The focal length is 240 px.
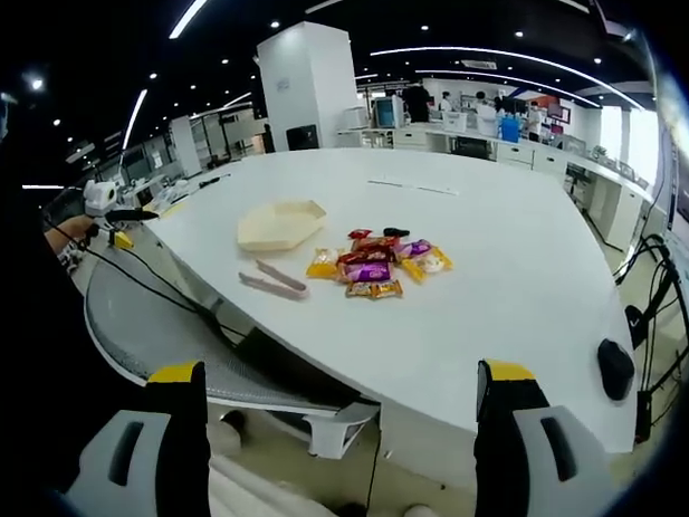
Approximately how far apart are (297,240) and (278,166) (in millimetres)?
923

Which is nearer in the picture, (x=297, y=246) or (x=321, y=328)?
(x=321, y=328)

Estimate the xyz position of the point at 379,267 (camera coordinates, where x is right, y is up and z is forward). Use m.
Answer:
(0.051, -0.013, 0.349)

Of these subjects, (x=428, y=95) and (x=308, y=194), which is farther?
(x=428, y=95)

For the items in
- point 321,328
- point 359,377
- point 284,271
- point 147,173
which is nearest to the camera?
point 359,377

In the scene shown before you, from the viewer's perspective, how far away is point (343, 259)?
382 mm

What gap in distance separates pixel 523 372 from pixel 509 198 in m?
0.672

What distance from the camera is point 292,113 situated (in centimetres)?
293.5

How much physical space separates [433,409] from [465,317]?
0.128 metres

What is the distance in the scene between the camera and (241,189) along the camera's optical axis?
3.038 ft

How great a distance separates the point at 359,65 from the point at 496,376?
694.7 cm

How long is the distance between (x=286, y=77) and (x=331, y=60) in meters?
0.696

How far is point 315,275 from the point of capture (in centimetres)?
37.4

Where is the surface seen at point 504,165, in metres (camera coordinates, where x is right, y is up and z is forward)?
(0.754, 0.439, 0.866)

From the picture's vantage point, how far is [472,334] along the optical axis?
0.243 meters

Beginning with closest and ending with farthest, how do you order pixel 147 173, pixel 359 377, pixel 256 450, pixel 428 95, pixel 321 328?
pixel 359 377
pixel 321 328
pixel 256 450
pixel 428 95
pixel 147 173

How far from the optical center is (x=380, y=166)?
2.946 feet

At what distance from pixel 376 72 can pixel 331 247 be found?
7066 millimetres

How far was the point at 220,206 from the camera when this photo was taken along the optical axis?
78.3 centimetres

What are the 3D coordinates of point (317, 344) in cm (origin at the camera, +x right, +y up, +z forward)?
(-3.2, -10.2, 26.6)

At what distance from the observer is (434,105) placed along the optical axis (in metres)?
5.189

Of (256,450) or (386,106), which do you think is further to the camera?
(386,106)

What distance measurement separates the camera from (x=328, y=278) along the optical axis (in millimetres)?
366
